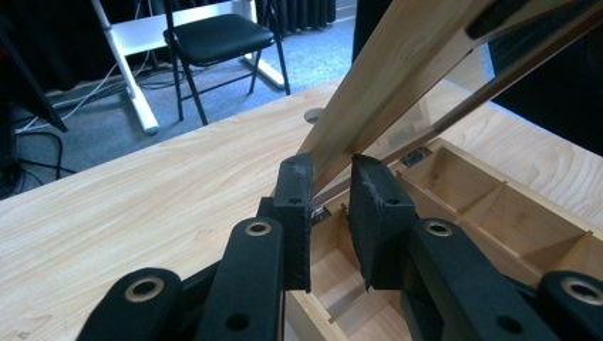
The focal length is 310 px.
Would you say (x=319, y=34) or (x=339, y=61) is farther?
(x=319, y=34)

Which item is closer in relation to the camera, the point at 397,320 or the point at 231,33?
the point at 397,320

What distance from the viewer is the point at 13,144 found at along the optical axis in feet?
4.235

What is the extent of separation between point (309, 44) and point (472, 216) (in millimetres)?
2146

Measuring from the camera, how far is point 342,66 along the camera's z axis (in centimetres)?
196.3

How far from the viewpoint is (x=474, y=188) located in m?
0.311

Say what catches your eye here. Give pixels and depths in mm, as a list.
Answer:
- box (498, 206): 296 mm

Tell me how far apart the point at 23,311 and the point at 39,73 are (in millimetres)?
1950

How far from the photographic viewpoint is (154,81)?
1.843 m

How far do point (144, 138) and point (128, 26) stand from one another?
56.1 centimetres

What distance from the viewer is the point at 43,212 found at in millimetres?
363

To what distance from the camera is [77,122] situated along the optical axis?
61.53 inches

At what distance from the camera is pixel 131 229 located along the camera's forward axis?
342 mm

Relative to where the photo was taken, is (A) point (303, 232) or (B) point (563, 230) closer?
(A) point (303, 232)

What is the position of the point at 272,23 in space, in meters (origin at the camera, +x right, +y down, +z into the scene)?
(-0.142, -0.713, 1.486)

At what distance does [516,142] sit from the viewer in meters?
0.441

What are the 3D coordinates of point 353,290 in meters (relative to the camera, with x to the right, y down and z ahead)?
(0.047, 0.110, 0.282)

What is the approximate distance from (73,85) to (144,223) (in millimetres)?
1913
